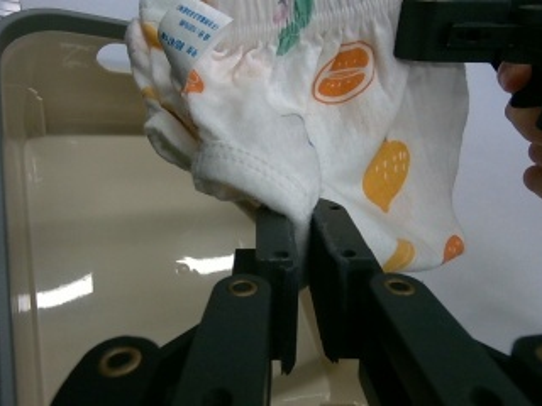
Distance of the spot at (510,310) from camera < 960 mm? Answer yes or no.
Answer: yes
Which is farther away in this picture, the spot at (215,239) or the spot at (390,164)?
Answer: the spot at (215,239)
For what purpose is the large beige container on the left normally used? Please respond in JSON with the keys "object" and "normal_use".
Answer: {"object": "beige container", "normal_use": "holding or carrying items"}
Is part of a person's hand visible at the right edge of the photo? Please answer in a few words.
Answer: Yes, fingers are visible.
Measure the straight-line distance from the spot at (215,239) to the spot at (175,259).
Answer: 35 mm
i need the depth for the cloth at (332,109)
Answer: 146 mm
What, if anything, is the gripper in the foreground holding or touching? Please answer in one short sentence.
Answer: The gripper is holding a white fabric item with a colourful printed pattern.
